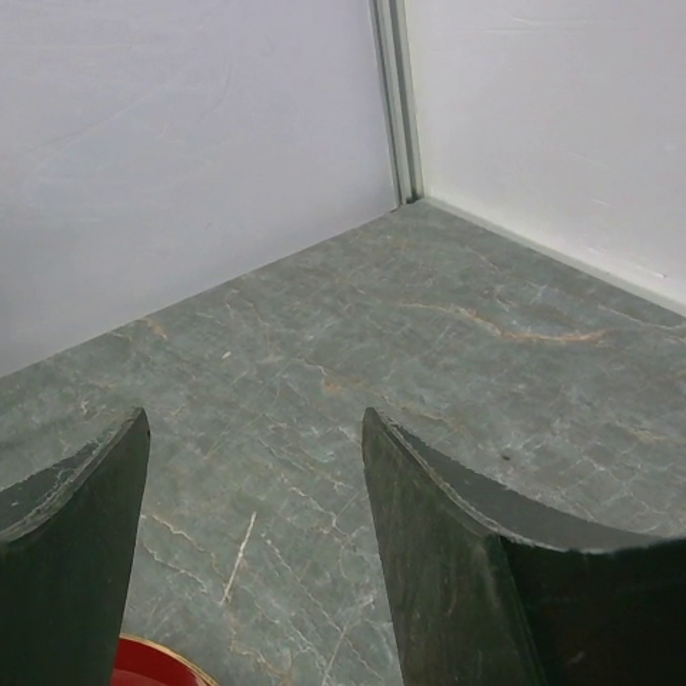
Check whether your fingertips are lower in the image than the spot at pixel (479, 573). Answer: no
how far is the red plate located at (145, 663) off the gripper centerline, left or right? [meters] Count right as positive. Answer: -0.064
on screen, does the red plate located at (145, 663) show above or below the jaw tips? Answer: below
